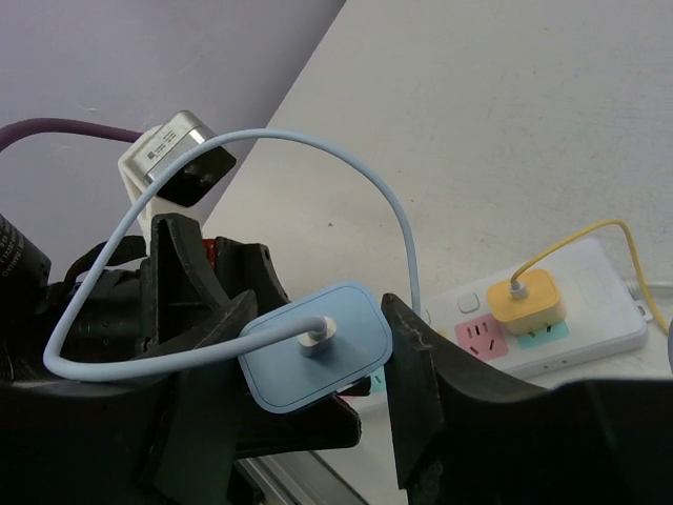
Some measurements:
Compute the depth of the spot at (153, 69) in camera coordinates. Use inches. approximately 23.2 inches
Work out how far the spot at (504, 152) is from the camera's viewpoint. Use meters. approximately 0.406 meters
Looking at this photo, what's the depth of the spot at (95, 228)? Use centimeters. approximately 59.4 centimeters
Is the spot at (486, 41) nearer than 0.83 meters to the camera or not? yes
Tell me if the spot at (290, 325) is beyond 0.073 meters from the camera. yes
